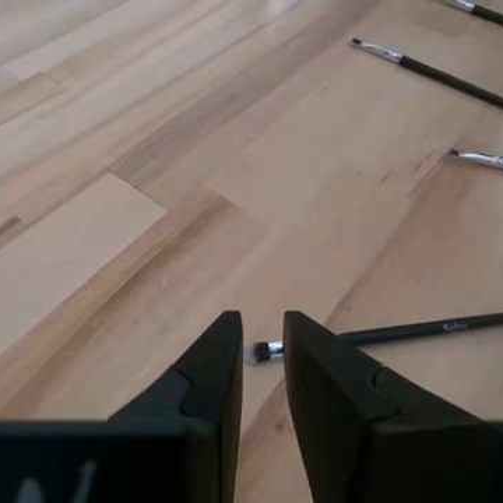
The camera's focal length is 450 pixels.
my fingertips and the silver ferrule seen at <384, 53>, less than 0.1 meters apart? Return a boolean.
False
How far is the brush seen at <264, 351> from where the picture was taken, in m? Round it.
0.18 meters
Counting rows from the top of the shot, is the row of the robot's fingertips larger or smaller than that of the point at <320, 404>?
Smaller
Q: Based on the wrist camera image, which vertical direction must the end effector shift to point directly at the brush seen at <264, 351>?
Down
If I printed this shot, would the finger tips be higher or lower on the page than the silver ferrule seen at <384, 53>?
Lower
